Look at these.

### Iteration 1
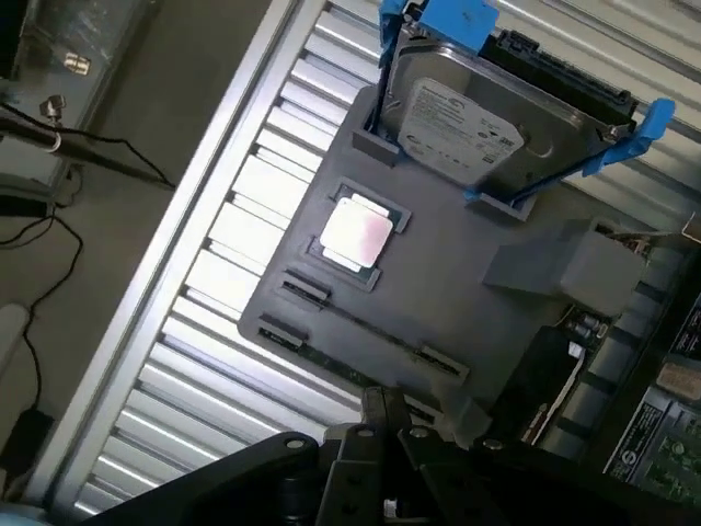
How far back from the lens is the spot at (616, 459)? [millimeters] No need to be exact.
Around 305 mm

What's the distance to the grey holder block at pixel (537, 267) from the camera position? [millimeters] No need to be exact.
Around 223 mm


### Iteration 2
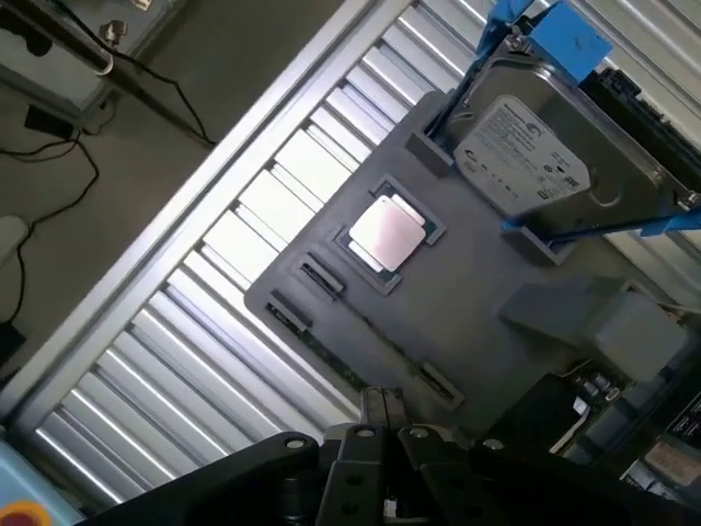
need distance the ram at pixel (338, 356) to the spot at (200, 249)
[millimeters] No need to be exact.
Around 130 mm

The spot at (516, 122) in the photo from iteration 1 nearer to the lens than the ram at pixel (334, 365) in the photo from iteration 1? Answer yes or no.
Yes

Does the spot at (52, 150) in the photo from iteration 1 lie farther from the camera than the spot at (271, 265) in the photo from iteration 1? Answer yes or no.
Yes

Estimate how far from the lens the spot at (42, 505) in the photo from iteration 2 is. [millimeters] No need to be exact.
Around 276 mm

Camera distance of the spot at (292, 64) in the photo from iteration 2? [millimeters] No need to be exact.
Around 315 mm

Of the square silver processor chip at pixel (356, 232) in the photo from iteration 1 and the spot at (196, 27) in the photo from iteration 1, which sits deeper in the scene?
The spot at (196, 27) in the photo from iteration 1

